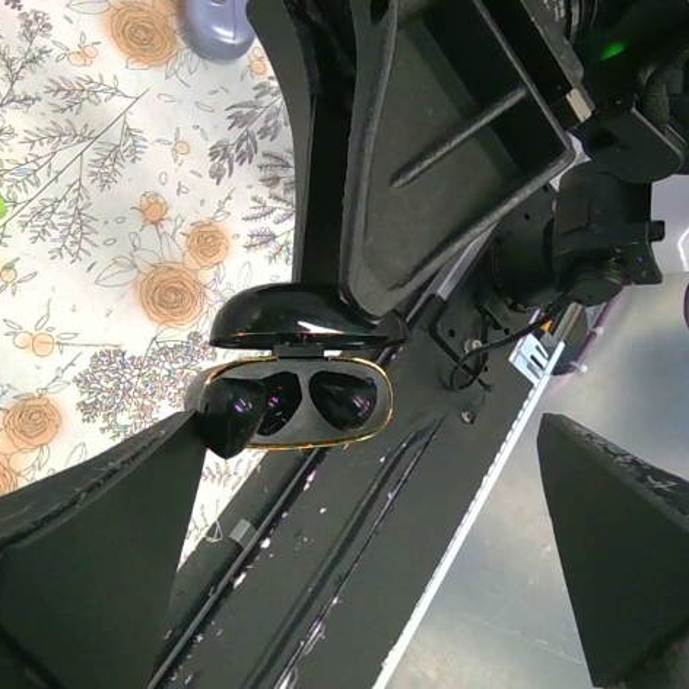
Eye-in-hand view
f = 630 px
The gripper tips — how far from the lilac case seen at (218,25)? No need to be exact.
About 36 cm.
Fingertips to the earbud seen at (342,393), what's the distance? No need to be exact.
The fingertips are 1 cm from the earbud seen at (342,393).
